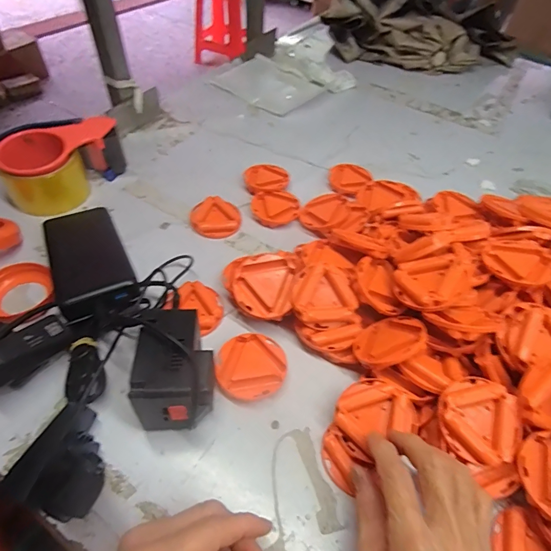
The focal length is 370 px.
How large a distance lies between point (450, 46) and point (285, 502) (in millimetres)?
911

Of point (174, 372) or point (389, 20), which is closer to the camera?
point (174, 372)

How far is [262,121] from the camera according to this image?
0.661 meters

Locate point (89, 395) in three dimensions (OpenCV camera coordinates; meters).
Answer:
(-0.151, 0.097, 0.301)

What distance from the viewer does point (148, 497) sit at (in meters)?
0.280

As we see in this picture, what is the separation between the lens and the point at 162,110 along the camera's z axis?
64.6cm

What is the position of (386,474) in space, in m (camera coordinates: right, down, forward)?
(0.072, 0.129, 0.240)

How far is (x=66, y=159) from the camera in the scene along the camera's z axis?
0.442 metres

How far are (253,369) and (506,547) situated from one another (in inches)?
9.07

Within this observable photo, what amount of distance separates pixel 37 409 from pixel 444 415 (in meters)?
0.331

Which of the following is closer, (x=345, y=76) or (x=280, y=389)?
(x=280, y=389)

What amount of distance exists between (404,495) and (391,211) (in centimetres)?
30.4

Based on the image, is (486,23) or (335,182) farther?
(486,23)

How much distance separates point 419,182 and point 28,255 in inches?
21.39

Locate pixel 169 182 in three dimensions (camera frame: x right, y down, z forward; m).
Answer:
(-0.149, -0.131, 0.522)

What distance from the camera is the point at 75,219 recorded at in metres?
0.430

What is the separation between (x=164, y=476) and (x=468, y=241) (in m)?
0.363

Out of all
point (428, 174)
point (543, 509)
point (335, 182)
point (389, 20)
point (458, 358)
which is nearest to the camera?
point (543, 509)

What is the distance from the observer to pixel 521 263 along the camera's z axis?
0.369m

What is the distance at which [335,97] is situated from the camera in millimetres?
723

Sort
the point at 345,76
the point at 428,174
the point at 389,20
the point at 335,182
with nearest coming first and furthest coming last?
1. the point at 335,182
2. the point at 428,174
3. the point at 345,76
4. the point at 389,20

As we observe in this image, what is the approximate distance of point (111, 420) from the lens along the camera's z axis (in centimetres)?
31.0

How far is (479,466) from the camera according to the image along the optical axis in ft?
0.931
